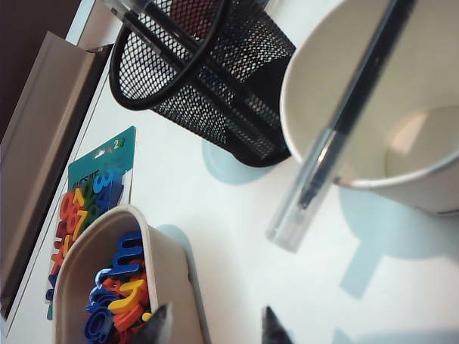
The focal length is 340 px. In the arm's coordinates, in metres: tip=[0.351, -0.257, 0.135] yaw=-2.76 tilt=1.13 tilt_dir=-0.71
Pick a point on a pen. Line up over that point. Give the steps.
Pen: pixel (291, 221)
Spot straight below the gripper: (374, 331)
Gap right in the image ≈ 0.022 m, after correcting for the viewing angle (in raw pixels, the point is left of the landing spot)
Gap up in the image ≈ 0.026 m
Image right, in the arm's axes = (cos(yaw), sin(yaw)) = (cos(-2.76), sin(-2.76)) = (-0.928, -0.372)
Image up, in the arm's axes = (-sin(yaw), cos(yaw)) = (0.372, -0.928)
Move = gap right * image right + gap up * image up = 0.022 * (-0.928, -0.372) + 0.026 * (0.372, -0.928) = (-0.011, -0.032) m
Target = tip + move = (0.351, -0.257) + (-0.011, -0.032) = (0.340, -0.289) m
Length of the move = sqrt((-0.011)^2 + (-0.032)^2) = 0.034 m
Already lined up (within 0.02 m)? 0.034 >= 0.02, so no
